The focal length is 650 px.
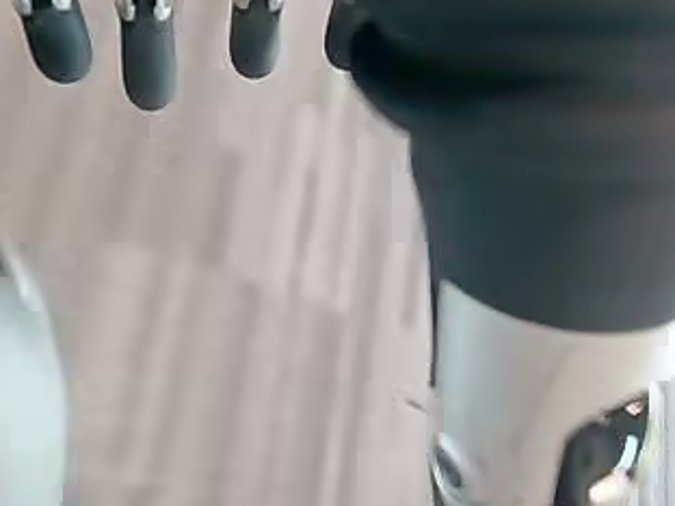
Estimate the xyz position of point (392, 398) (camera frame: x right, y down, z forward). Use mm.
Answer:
(69, 194, 913)

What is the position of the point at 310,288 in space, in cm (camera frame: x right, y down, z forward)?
(-3.7, 4.5, 84.2)

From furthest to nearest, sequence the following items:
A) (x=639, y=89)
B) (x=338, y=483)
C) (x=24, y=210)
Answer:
(x=338, y=483), (x=24, y=210), (x=639, y=89)

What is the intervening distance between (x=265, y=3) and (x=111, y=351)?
54.1 cm

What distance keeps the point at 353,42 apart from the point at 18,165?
61.7 centimetres

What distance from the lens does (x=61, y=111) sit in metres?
0.632

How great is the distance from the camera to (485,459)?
0.092m

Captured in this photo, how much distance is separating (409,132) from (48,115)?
25.35 inches

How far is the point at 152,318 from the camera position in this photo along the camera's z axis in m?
0.685

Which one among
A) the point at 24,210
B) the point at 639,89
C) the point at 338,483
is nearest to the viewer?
the point at 639,89

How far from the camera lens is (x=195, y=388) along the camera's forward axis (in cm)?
71.6

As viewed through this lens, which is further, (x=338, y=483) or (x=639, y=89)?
(x=338, y=483)

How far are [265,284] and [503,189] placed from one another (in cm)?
74.2

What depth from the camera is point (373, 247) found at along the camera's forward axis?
91.9cm

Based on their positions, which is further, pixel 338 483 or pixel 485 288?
pixel 338 483

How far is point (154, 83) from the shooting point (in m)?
0.217

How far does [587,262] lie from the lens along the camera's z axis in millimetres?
68

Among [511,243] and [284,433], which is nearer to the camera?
[511,243]

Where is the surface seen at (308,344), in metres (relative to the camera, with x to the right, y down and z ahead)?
(-0.039, 0.114, 0.833)

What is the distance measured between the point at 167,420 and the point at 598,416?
656 mm

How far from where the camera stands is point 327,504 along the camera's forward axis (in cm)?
82.7

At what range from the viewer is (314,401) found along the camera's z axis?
0.830 m

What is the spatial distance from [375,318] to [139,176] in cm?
38.3
